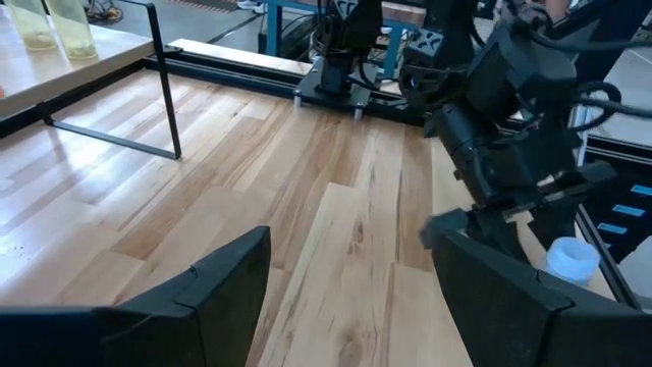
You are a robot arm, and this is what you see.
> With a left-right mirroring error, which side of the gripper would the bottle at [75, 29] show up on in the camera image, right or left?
Right.
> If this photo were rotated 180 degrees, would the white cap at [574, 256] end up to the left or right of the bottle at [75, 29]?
Left.
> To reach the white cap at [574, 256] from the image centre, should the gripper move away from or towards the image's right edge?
Towards.
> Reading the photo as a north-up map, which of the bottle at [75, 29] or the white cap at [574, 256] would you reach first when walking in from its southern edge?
The white cap.
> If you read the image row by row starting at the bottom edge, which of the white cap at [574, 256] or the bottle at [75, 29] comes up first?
The white cap.
